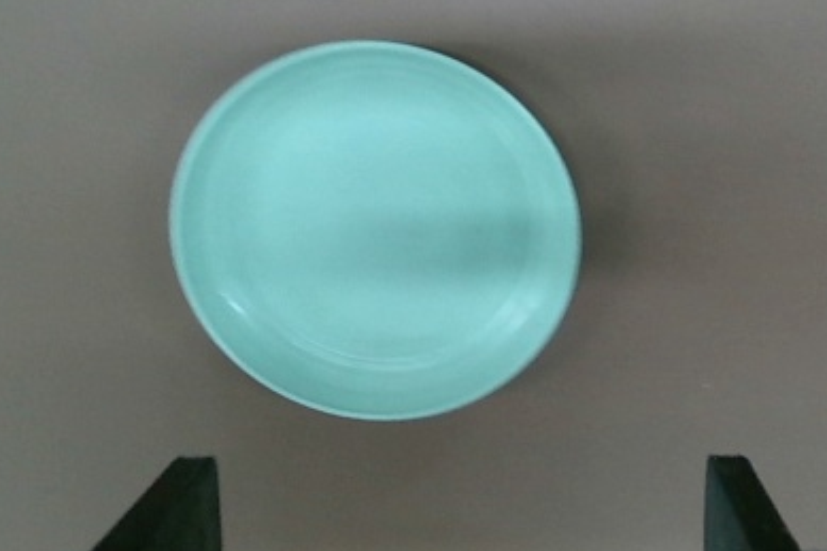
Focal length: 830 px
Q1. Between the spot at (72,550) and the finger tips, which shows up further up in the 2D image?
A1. the finger tips

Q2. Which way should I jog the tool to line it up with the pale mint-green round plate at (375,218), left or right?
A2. left

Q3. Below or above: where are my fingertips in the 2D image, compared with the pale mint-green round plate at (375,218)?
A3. below

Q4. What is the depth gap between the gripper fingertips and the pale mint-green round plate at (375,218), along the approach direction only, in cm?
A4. 25.9 centimeters

